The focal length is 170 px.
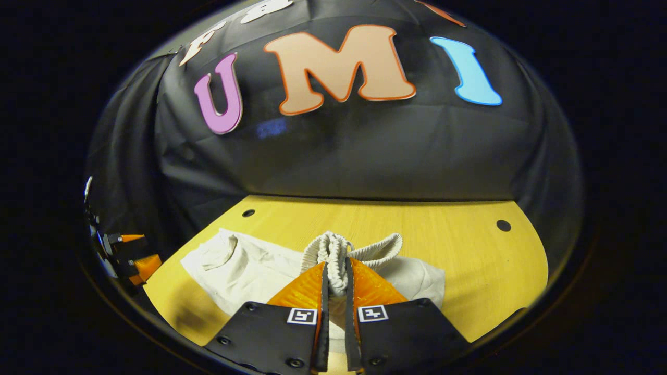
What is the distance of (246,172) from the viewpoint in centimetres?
56.6

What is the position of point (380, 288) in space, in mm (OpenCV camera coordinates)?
(27, 66, 81)

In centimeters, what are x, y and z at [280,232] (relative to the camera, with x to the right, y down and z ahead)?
(-17.0, 14.6, 49.2)

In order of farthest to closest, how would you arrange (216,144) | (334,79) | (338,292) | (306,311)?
(216,144) > (334,79) > (338,292) > (306,311)

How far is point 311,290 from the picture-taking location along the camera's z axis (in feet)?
0.268

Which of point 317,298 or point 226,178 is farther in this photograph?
point 226,178

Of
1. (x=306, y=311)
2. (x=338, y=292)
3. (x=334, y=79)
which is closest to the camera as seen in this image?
(x=306, y=311)

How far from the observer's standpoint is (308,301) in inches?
2.73

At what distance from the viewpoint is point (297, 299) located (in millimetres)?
70

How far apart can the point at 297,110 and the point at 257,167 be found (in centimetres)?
27.5

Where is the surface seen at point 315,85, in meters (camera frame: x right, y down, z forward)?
(-0.050, -0.316, 0.353)

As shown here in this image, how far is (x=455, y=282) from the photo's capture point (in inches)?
8.67

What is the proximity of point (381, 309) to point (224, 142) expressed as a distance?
2.189 ft

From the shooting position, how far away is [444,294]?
0.205m

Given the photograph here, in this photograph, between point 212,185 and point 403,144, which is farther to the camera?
point 212,185

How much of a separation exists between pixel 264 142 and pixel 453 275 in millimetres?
676

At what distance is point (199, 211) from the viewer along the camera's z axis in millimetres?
633

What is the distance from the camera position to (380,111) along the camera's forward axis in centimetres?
36.1

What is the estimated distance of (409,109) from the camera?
1.098 ft

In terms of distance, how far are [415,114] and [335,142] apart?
0.243m

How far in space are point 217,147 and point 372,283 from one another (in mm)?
671

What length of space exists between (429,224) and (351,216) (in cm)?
24.6

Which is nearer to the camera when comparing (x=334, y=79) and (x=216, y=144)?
(x=334, y=79)
